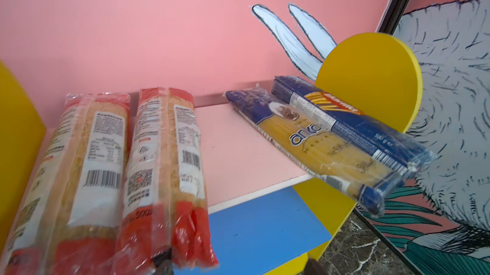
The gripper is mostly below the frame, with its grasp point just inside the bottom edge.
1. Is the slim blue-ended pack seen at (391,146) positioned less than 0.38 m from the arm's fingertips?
yes
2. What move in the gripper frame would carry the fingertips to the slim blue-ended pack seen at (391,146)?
right 0.196 m, down 0.021 m, forward 0.173 m
